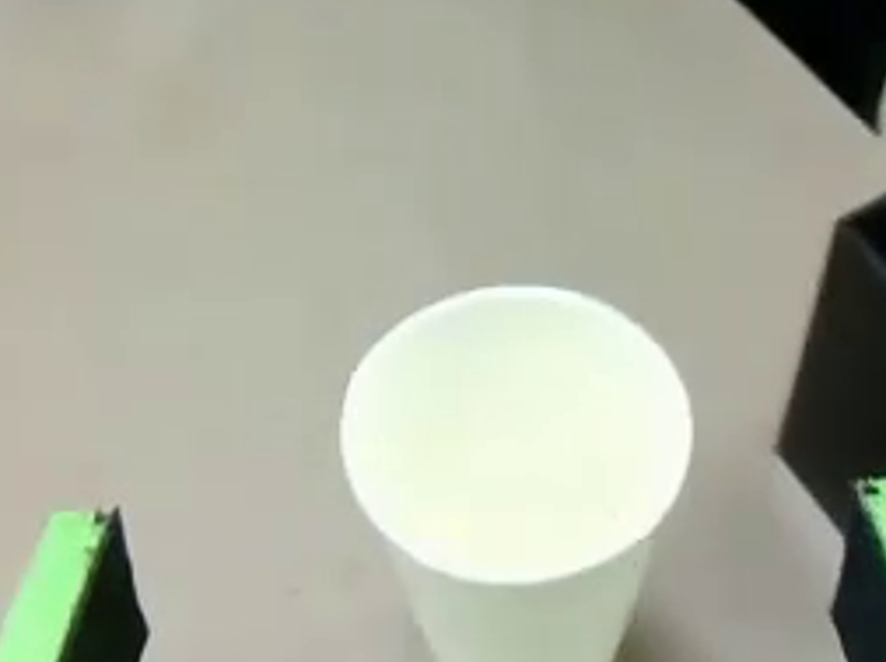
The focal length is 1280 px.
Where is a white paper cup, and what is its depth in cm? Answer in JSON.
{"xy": [516, 509], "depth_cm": 39.8}
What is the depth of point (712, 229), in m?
0.56
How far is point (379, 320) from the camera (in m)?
0.55
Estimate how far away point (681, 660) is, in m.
0.44
